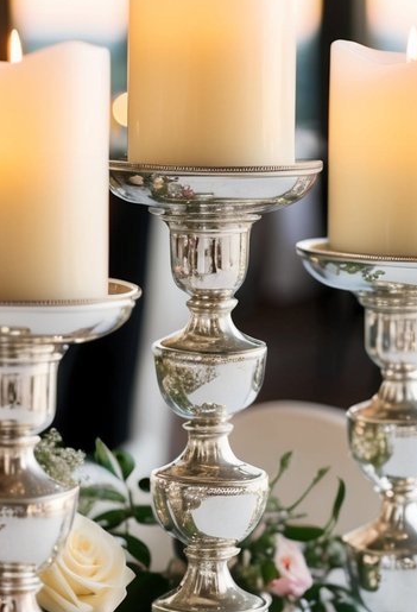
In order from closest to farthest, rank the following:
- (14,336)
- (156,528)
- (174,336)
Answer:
(14,336) → (174,336) → (156,528)

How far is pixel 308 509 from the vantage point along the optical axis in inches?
73.5

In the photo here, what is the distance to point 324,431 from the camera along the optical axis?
2063mm

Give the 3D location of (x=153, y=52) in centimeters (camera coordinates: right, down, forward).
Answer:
(-3, -15, 107)

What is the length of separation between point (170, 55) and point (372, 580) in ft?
1.26

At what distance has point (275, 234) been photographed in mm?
8876

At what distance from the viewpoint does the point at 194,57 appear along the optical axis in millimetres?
1059

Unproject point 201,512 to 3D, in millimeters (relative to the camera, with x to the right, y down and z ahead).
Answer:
(-4, 122, 1065)

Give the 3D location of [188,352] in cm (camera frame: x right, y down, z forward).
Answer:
(-1, 3, 107)

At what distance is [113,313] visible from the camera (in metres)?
0.92

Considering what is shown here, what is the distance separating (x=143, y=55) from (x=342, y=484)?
34 cm

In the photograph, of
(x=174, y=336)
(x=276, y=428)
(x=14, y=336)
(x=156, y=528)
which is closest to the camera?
(x=14, y=336)

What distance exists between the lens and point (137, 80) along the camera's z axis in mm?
1078

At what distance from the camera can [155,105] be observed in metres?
1.07

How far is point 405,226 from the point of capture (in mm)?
1189

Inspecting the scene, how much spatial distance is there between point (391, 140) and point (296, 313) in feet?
28.3

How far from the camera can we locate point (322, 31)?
32.2ft

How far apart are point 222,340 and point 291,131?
0.13 m

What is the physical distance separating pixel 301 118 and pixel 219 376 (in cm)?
927

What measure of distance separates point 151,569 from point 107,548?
0.15 metres

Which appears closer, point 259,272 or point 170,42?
point 170,42

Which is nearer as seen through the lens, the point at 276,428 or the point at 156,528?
the point at 156,528

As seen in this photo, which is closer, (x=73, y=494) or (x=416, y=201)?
(x=73, y=494)
